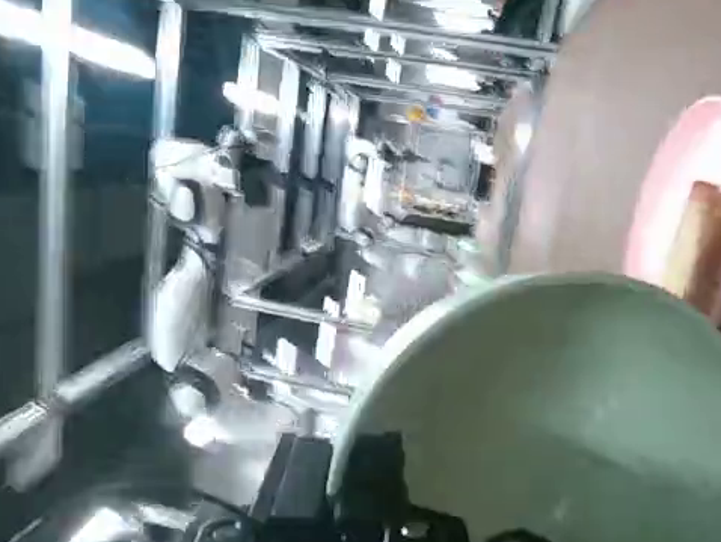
Query: depth of the surface at (x=233, y=33)
A: 2.46 meters B: 4.70 meters
Result: B: 4.70 meters
Query: Please verify whether the lens is less than 0.2 meters from the surface at (x=702, y=200).
A: Yes B: No
Result: B: No
Query: The surface at (x=127, y=177) closer than 6.5 meters to the lens?
A: No B: Yes
Result: B: Yes
